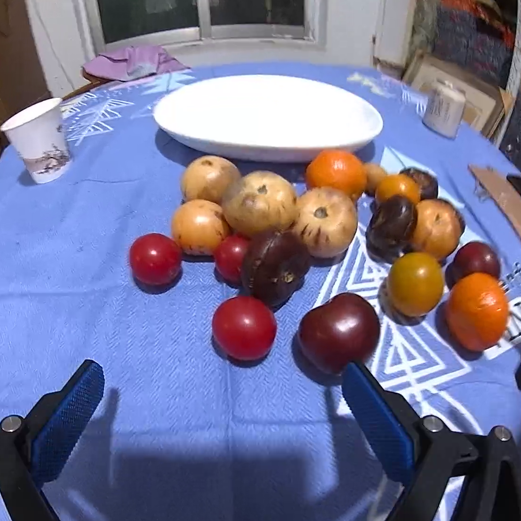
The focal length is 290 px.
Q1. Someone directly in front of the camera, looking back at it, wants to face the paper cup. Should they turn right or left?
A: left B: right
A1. B

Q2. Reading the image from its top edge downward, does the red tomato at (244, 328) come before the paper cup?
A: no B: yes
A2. A

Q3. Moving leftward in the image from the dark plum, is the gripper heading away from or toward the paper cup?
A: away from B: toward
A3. B

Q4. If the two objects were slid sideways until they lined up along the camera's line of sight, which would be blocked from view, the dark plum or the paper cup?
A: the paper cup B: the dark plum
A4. A

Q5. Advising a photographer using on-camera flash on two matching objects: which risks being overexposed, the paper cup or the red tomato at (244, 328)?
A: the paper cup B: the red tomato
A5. B

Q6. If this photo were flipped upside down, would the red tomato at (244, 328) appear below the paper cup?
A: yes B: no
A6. B

